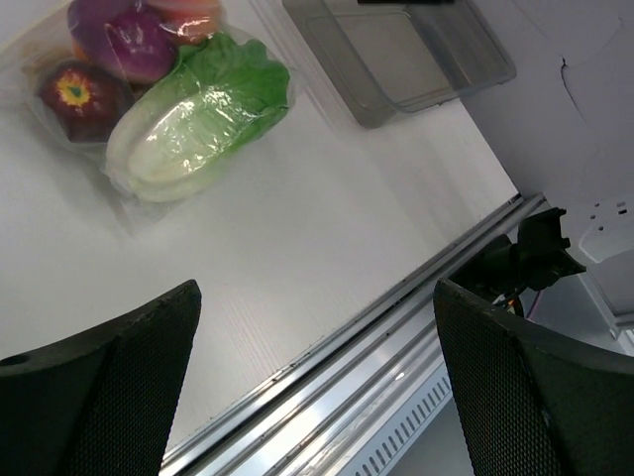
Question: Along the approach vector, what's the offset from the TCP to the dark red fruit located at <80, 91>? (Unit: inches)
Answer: 7.5 in.

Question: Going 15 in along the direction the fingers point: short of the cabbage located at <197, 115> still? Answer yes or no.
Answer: No.

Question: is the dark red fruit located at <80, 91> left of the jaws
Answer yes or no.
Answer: Yes.

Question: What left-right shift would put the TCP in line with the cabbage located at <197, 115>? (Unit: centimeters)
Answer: 9.9 cm left.

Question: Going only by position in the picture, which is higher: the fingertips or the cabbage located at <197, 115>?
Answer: The cabbage located at <197, 115>.

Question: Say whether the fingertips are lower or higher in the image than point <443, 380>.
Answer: Higher.

